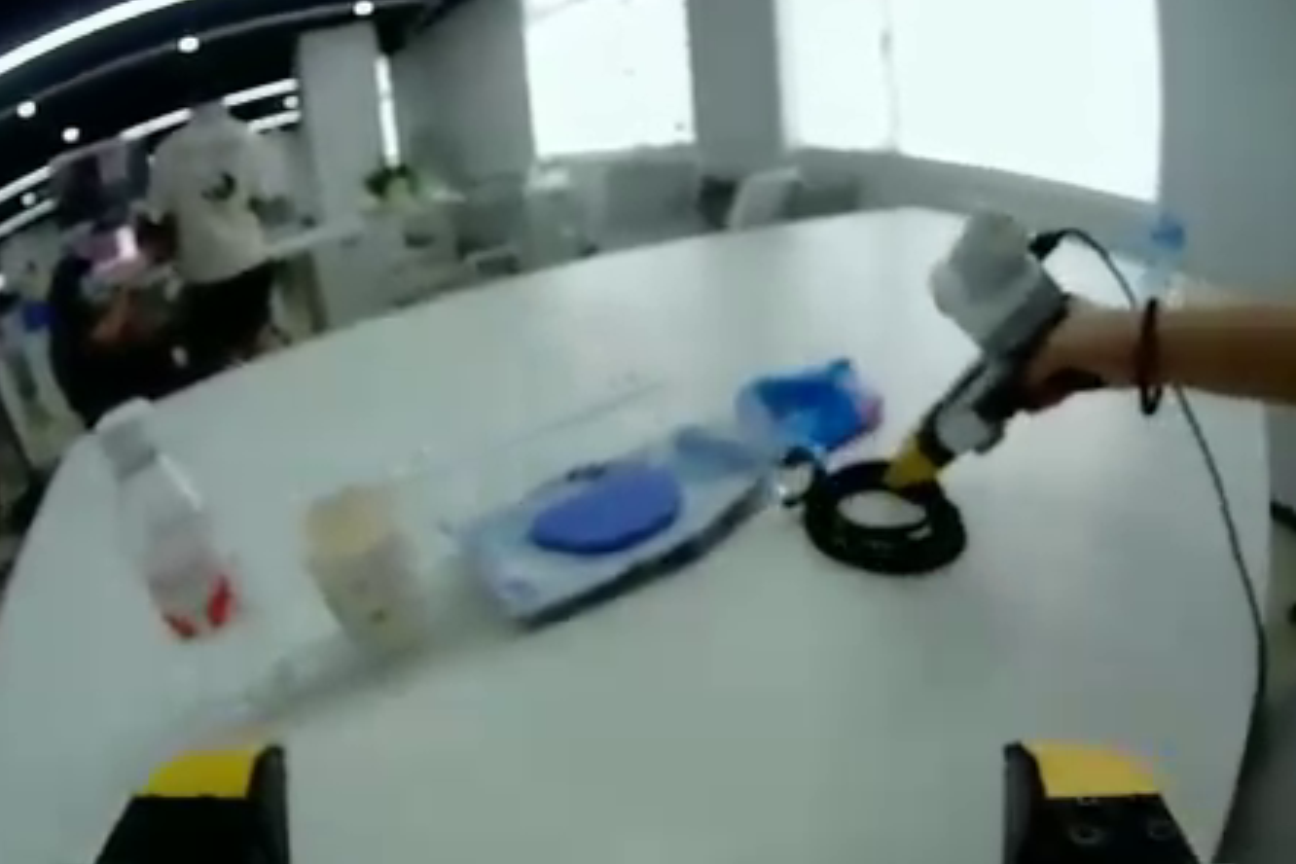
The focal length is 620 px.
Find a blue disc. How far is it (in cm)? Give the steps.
Pixel: (620, 506)
Opposite edges: (528, 534), (680, 490)
Apparent span = √((680 − 528)² + (534 − 490)²) = 158 px
Actual span ≈ 10.4 cm
Depth = focal length × actual span / apparent span = 620 × 10.4 / 158 = 40.8 cm
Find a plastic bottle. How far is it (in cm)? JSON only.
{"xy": [164, 521], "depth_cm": 21.9}
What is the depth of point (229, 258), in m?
1.927
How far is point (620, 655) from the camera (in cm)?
31.1
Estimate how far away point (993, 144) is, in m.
1.808
